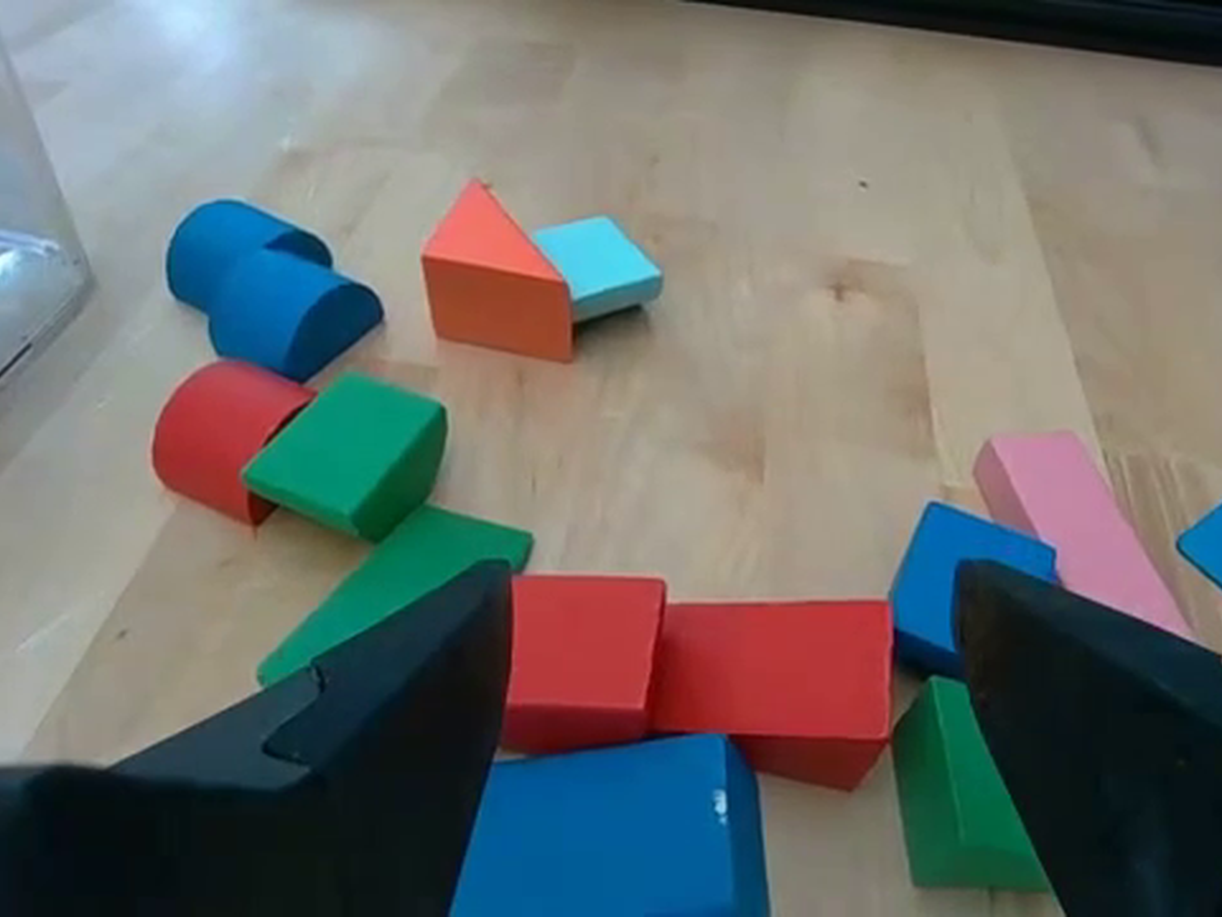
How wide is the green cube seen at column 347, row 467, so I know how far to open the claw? 3.5 cm
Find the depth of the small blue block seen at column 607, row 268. 23.9 cm
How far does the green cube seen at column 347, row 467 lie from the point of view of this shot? 18.2 cm
